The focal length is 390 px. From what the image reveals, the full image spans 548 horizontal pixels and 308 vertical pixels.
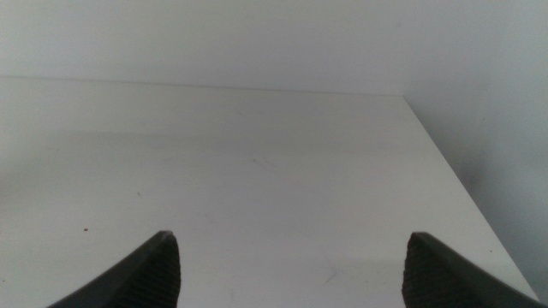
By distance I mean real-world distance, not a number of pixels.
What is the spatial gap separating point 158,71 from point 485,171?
1.794 feet

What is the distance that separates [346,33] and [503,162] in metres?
0.299

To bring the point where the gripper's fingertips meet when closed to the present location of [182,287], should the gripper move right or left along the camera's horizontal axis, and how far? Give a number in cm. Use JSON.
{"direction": "left", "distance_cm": 7.1}

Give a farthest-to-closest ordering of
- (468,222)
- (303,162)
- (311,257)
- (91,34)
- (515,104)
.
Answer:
(91,34)
(515,104)
(303,162)
(468,222)
(311,257)

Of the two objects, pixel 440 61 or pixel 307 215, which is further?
pixel 440 61

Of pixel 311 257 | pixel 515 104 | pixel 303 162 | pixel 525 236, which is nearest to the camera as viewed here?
pixel 311 257

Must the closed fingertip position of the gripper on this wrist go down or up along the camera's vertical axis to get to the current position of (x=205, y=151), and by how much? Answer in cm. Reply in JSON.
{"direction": "up", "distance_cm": 3.7}

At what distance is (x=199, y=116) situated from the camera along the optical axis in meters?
0.541

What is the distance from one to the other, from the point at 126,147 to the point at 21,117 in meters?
0.174

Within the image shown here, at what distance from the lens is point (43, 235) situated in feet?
1.081

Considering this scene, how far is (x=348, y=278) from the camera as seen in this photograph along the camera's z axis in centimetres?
30.1

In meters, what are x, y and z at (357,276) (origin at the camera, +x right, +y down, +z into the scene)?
(0.069, 0.094, 0.302)

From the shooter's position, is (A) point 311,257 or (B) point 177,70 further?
(B) point 177,70

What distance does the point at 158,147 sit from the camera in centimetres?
46.2

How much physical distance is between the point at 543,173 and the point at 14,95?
73.4 cm

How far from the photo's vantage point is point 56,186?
1.278 ft

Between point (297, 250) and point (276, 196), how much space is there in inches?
2.97

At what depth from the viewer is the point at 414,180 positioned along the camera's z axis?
0.416 m

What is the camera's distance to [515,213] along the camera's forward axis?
0.535 meters

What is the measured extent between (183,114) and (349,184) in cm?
26.2

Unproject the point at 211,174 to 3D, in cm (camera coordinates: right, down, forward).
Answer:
(-6.1, 2.0, 41.7)

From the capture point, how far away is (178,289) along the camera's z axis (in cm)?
11.7

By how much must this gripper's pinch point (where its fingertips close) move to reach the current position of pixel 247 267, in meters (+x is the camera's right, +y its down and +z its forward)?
(-0.024, 0.056, 0.188)

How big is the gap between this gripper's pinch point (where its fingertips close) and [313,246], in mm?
216

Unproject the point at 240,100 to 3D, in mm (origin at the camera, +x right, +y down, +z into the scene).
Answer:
(-43, -85, 594)

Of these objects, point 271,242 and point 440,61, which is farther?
point 440,61

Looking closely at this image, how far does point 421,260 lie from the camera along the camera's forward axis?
4.17 inches
